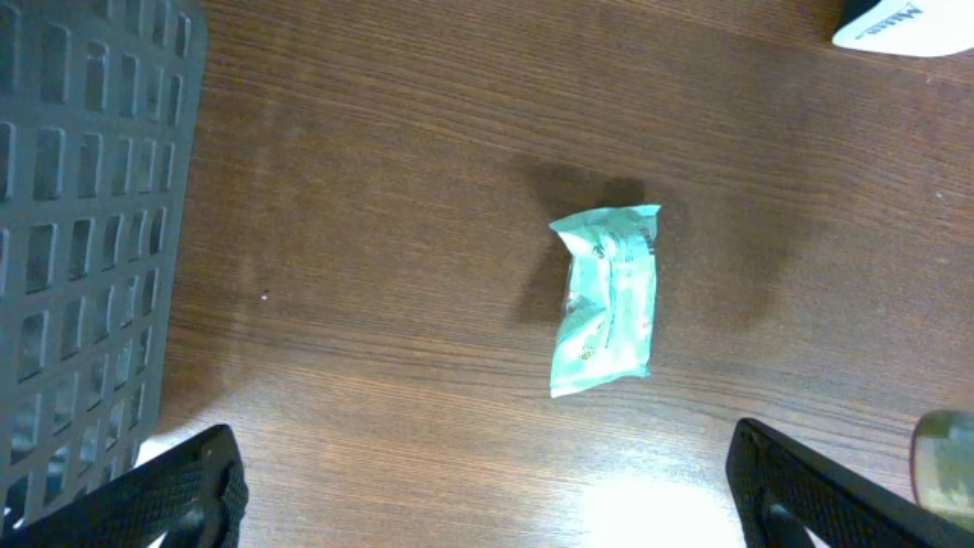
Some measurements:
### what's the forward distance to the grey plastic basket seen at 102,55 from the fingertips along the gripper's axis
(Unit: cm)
16.5 centimetres

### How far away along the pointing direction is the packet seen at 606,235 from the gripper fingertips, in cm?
20.7 centimetres

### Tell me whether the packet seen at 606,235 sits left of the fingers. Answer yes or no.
no

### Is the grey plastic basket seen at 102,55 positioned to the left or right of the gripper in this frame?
left

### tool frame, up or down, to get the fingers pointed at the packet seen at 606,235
down

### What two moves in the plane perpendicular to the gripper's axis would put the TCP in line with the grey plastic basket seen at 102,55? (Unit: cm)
left 17.0 centimetres; up 6.4 centimetres

